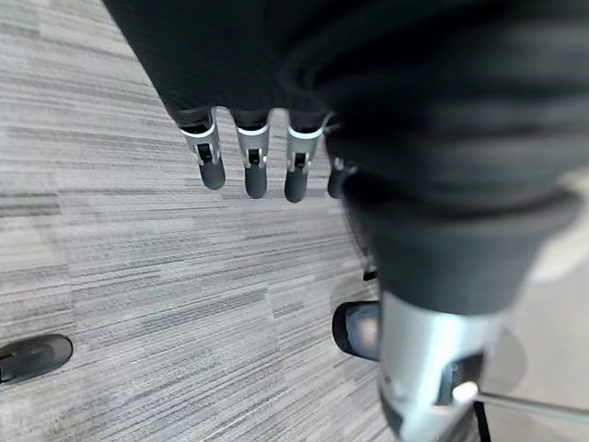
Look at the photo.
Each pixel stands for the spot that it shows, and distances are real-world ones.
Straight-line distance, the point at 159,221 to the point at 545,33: 658 mm.
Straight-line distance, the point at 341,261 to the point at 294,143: 799 mm.
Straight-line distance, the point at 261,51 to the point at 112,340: 622 mm.
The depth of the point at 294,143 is 144 mm.
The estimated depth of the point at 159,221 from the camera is 609 mm.
